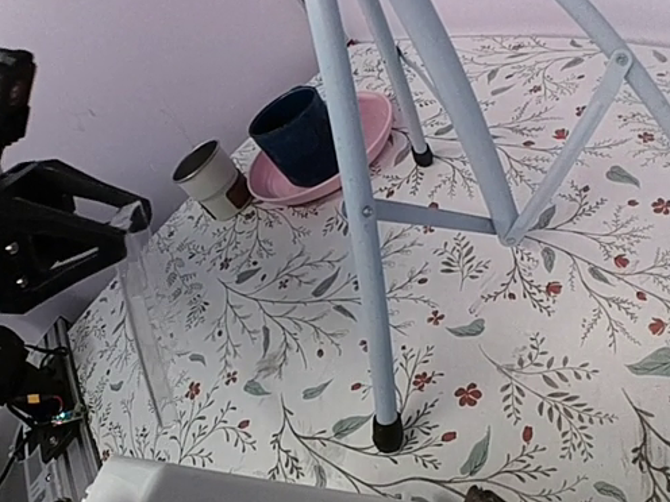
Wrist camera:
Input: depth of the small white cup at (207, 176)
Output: 54.0 centimeters, roughly.
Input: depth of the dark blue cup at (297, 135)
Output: 45.2 centimeters, roughly.
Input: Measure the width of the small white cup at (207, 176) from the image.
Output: Around 6.7 centimeters across.
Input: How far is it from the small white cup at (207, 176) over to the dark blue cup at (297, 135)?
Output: They're about 13.7 centimeters apart.
